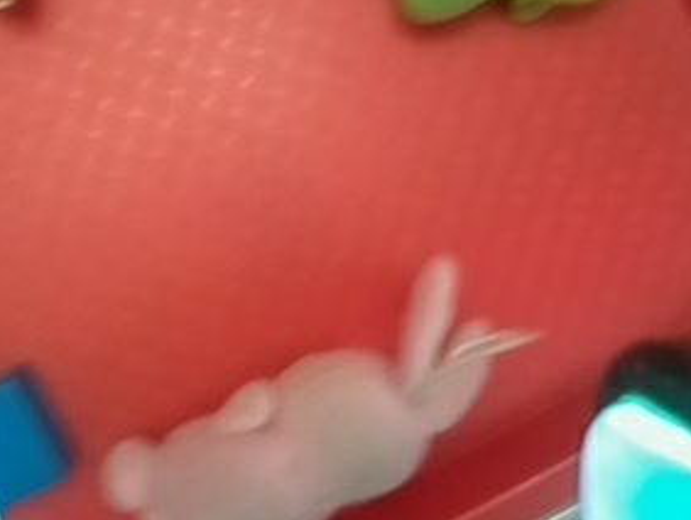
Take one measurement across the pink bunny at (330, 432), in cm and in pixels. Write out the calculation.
True size ≈ 3.6 cm
Edges: (291, 365), (369, 499)
Size in the image = √((369 - 291)² + (499 - 365)²) = 155 px
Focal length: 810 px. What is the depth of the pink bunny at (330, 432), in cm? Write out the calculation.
Depth = focal length × true size / size in the image = 810 × 3.6 / 155 = 18.8 cm
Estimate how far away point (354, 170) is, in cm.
21.7
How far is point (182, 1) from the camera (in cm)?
21.5
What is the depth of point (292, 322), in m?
0.216
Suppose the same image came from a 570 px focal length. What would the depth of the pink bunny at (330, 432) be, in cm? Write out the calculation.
Depth = focal length × true size / size in the image = 570 × 3.6 / 155 = 13.2 cm
